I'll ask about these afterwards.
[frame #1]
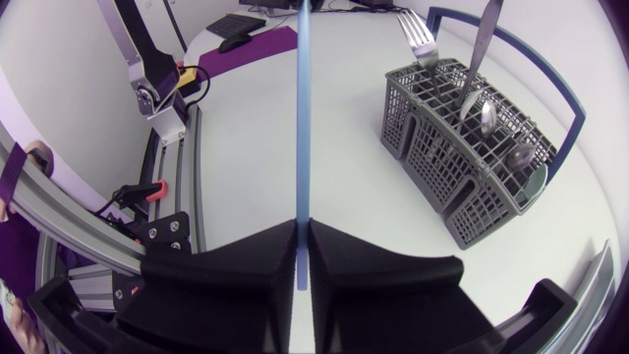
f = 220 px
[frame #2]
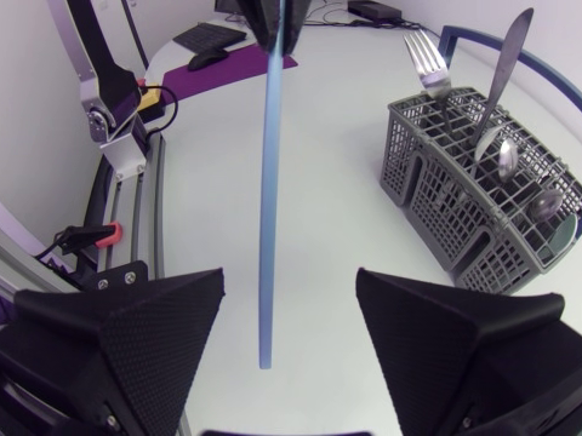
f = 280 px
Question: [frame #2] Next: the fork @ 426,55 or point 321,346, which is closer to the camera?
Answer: The fork @ 426,55.

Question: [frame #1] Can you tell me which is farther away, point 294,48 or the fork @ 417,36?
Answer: Point 294,48.

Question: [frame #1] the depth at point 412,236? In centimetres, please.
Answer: 24.1 centimeters.

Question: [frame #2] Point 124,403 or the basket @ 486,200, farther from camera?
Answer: The basket @ 486,200.

